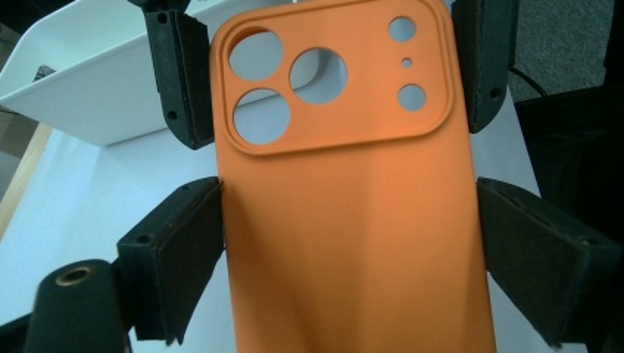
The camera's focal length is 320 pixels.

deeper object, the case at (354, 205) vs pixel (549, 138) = pixel (549, 138)
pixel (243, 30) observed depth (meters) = 0.091
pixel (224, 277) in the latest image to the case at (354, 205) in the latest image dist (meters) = 0.164
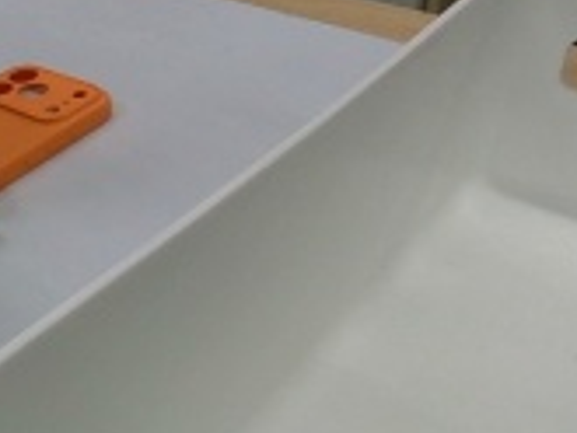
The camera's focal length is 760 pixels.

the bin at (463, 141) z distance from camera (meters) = 0.317
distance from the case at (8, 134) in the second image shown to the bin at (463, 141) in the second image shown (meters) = 0.208
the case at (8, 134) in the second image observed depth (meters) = 0.356
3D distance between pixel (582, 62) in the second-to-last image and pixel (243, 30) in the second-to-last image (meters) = 1.145
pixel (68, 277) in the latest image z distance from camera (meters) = 0.292
